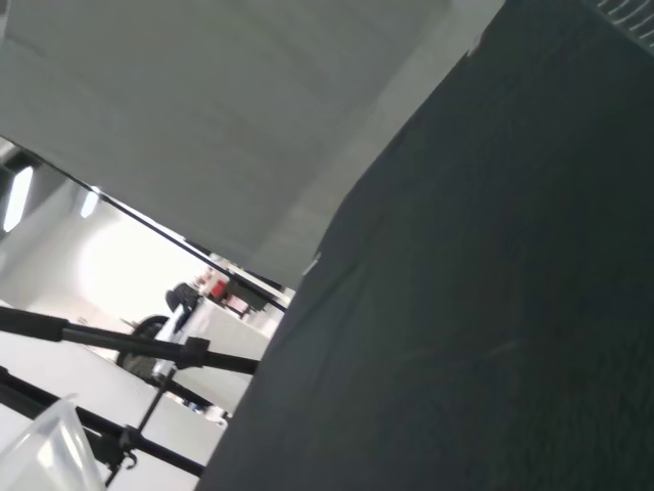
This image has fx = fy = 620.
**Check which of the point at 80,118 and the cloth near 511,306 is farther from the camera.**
point at 80,118

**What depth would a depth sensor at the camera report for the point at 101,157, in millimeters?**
2107

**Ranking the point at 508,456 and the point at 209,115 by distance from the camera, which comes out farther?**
point at 209,115

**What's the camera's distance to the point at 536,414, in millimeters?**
207

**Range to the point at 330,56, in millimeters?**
1680

